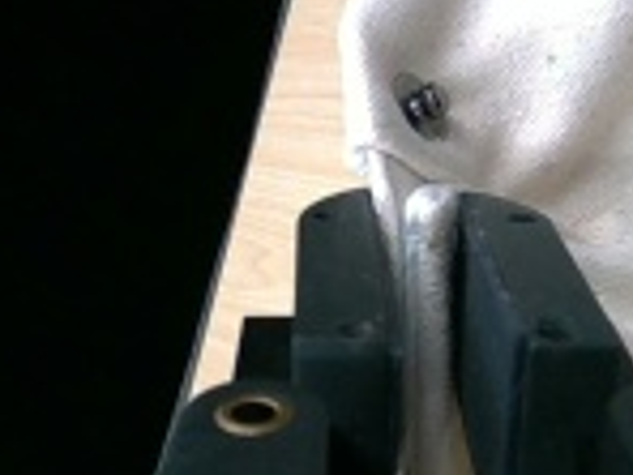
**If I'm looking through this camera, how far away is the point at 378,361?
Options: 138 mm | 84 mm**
84 mm

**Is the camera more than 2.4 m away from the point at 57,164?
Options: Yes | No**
No

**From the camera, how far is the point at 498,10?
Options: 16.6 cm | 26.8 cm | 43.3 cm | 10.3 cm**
16.6 cm

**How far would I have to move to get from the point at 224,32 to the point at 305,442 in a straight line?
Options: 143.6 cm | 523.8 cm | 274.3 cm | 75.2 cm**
143.6 cm

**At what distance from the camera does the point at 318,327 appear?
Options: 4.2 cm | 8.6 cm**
8.6 cm

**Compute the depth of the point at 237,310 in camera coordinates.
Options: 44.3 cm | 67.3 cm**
67.3 cm

